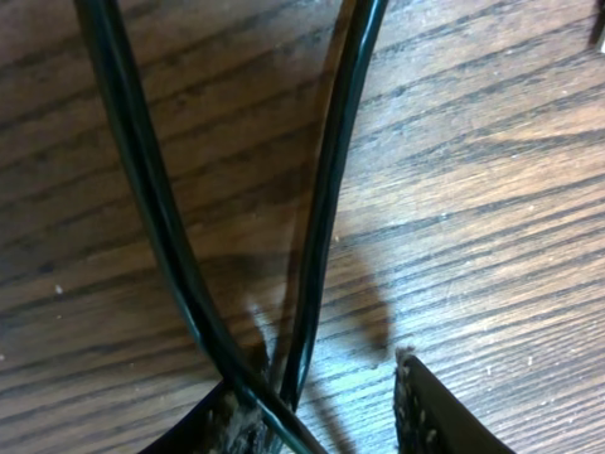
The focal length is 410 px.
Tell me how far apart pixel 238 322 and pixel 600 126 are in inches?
3.58

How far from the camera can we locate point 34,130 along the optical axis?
0.072 metres

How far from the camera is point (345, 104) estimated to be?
0.074m

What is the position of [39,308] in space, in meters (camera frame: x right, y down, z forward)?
(-0.051, 0.016, 0.084)

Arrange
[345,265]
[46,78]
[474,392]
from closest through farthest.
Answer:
[46,78], [345,265], [474,392]

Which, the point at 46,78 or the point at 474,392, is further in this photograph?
the point at 474,392

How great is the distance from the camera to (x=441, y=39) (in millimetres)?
74

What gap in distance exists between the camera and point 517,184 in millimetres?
88

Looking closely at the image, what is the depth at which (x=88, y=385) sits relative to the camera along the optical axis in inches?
3.64

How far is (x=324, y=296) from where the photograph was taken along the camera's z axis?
0.092m

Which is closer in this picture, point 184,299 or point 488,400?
point 184,299

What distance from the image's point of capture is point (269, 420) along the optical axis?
0.089 meters

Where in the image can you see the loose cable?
(148, 189)

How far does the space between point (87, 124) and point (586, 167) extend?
10.3 centimetres

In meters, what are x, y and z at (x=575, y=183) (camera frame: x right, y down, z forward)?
(0.063, -0.010, 0.090)

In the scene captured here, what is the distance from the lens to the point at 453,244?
0.091 meters

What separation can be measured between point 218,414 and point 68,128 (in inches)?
2.11

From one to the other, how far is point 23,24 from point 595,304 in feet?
0.456
